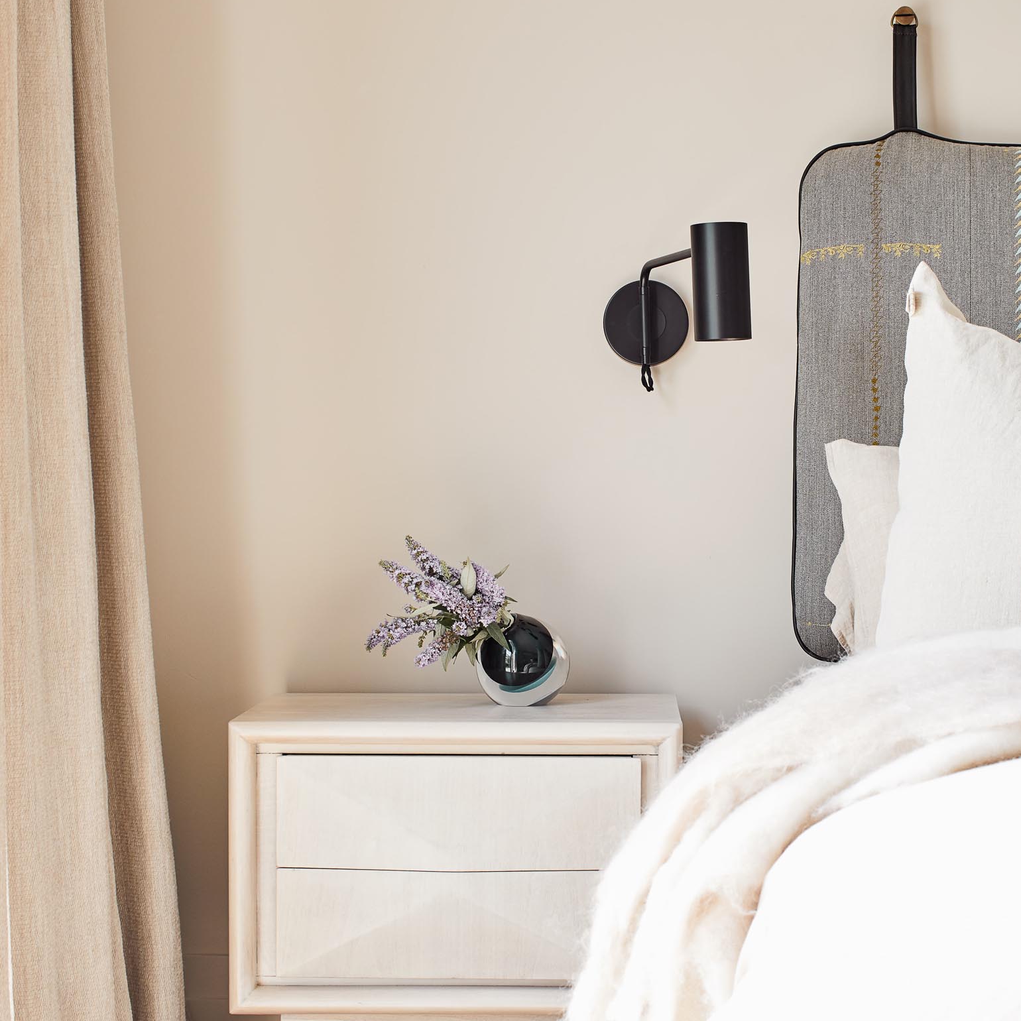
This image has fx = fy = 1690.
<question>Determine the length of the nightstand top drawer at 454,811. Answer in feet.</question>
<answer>1.4 ft.</answer>
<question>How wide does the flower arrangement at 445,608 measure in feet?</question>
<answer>0.6 ft.</answer>
